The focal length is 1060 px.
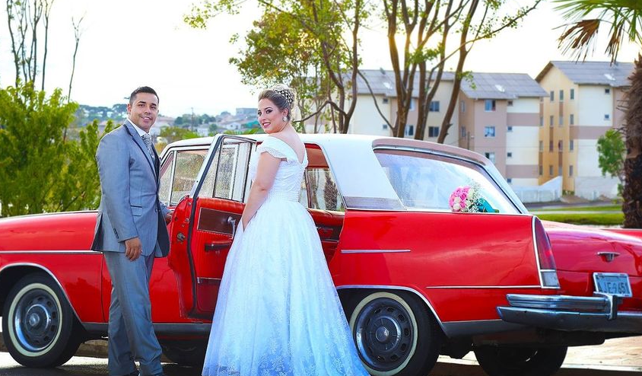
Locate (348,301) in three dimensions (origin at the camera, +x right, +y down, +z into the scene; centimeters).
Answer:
(18, 77, 720)

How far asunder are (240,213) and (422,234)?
149 cm

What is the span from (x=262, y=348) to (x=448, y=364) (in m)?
2.13

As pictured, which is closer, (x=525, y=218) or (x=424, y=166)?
(x=525, y=218)

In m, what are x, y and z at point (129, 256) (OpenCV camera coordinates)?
(-1.27, 0.46, 7.01)

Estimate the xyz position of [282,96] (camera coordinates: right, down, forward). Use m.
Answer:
(-0.27, -0.64, 7.39)

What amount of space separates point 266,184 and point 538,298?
2.05m

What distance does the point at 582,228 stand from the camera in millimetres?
7014

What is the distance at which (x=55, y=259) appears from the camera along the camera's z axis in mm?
8181

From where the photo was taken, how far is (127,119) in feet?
23.8

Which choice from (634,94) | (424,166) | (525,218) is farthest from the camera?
(634,94)

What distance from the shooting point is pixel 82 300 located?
26.4 feet

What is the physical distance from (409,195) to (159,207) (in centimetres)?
173

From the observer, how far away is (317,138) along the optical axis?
301 inches

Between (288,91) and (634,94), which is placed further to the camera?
(634,94)

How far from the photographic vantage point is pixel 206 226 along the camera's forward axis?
23.9 feet

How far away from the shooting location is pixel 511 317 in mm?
6305

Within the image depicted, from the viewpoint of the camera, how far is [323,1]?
2225cm

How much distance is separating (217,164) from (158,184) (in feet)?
1.86

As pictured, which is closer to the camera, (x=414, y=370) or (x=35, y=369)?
(x=414, y=370)

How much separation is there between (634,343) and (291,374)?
430cm

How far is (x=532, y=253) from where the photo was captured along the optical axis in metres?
6.32

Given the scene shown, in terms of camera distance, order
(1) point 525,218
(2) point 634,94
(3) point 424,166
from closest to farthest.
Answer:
(1) point 525,218 < (3) point 424,166 < (2) point 634,94
